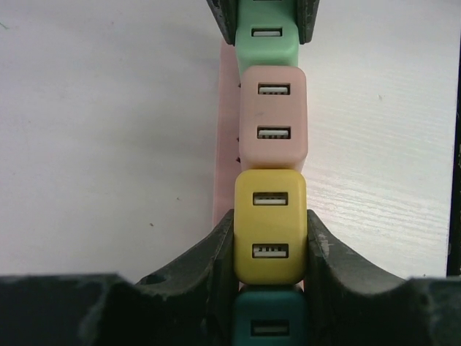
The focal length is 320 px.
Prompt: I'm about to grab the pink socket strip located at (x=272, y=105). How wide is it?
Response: 25 millimeters

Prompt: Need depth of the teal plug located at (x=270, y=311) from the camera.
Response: 101 millimeters

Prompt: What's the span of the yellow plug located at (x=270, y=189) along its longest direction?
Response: 39 millimeters

